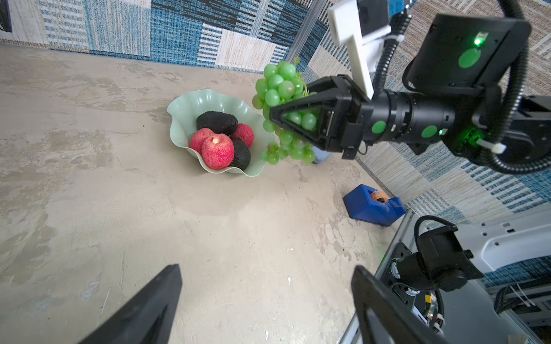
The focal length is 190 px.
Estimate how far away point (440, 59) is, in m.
0.186
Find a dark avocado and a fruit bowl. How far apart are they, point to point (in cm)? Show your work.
Dark avocado: at (221, 122), depth: about 39.2 cm
Fruit bowl: at (194, 103), depth: about 41.5 cm
Offset in the image plane: about 7.6 cm
Depth offset = 41.5 - 39.2 = 2.3 cm
Total distance = sqrt(offset in the image plane^2 + depth offset^2) = sqrt(7.6^2 + 2.3^2) = 7.9 cm
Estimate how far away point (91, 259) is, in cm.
23.3
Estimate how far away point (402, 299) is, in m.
0.378
